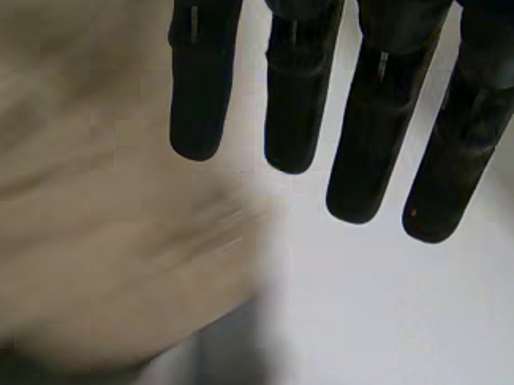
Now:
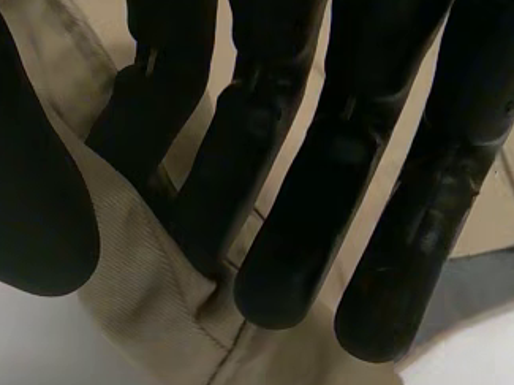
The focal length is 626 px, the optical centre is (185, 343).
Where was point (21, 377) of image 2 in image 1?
out of view
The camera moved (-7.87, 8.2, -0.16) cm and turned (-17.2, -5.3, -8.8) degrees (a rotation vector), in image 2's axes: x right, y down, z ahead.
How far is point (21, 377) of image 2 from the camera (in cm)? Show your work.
Same point in image 1: out of view, so can't triangulate
Estimated depth ≈ 18.6 cm
